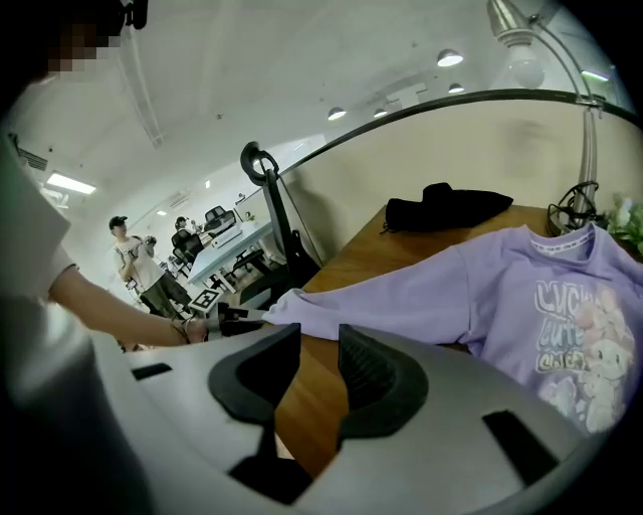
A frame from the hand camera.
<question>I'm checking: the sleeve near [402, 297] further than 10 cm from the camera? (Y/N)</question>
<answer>Y</answer>
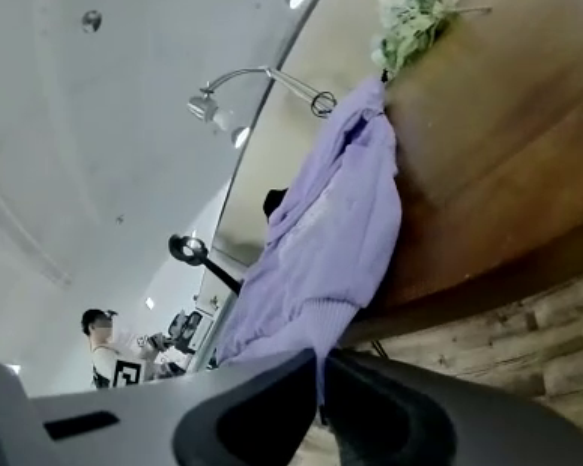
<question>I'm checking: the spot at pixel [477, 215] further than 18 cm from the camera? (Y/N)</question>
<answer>N</answer>
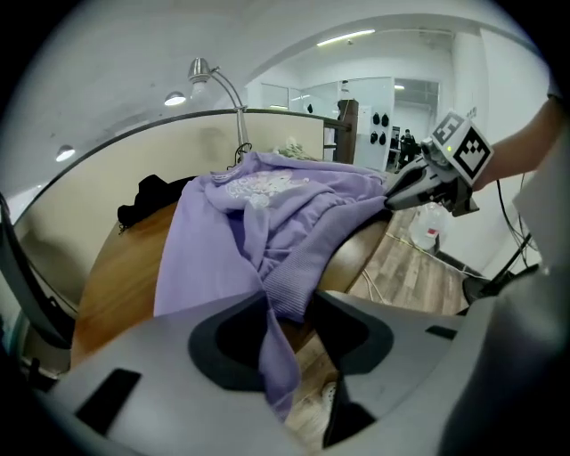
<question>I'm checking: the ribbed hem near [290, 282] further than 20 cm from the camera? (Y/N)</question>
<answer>N</answer>
